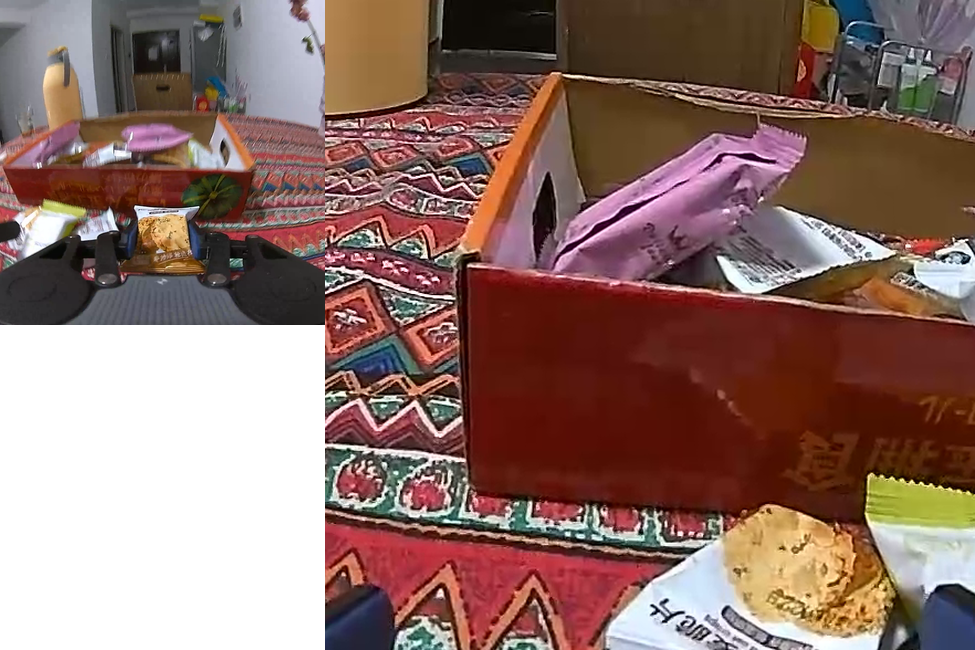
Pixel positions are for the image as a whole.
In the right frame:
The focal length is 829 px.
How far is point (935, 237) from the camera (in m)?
0.419
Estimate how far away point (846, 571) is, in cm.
18.7
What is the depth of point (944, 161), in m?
0.395
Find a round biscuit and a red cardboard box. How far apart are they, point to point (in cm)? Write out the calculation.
Round biscuit: pixel (784, 614), depth ≈ 17.9 cm
Red cardboard box: pixel (674, 404), depth ≈ 20.6 cm
Offset in the image plane ≈ 5.3 cm
Depth offset = 20.6 − 17.9 = 2.7 cm
Straight-line distance = √(offset in the image plane² + depth offset²) = √(5.3² + 2.7²) = 5.9 cm
